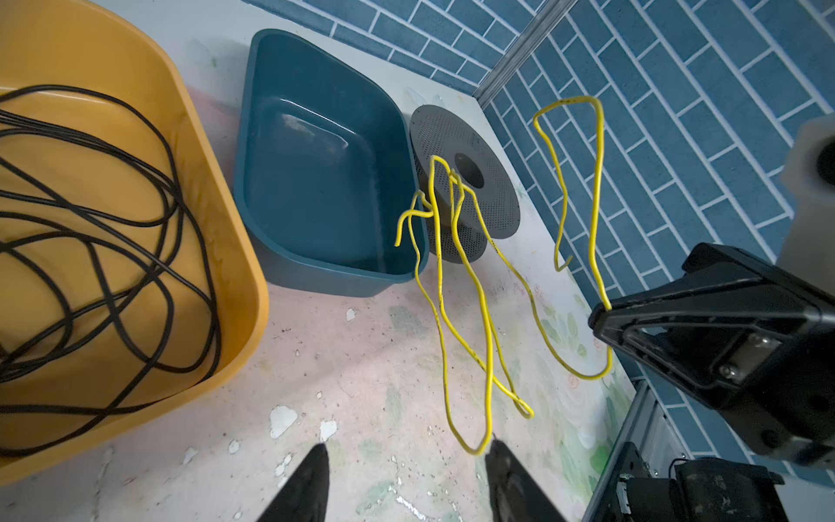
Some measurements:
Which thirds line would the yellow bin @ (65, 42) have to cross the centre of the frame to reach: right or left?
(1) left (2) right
2
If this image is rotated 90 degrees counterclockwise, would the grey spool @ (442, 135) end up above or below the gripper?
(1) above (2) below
1
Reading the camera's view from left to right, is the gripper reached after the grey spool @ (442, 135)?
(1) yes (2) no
2
